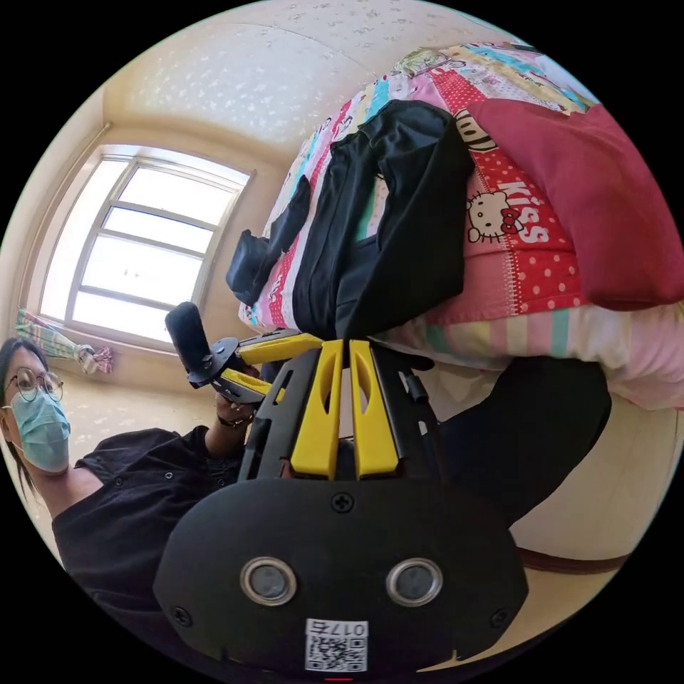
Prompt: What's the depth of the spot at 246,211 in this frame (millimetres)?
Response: 1458

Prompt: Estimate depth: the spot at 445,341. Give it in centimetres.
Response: 28

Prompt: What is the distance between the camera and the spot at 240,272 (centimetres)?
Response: 82

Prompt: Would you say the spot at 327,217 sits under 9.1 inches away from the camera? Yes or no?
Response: no

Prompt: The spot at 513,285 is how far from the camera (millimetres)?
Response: 182

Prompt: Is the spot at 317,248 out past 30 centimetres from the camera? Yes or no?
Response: yes

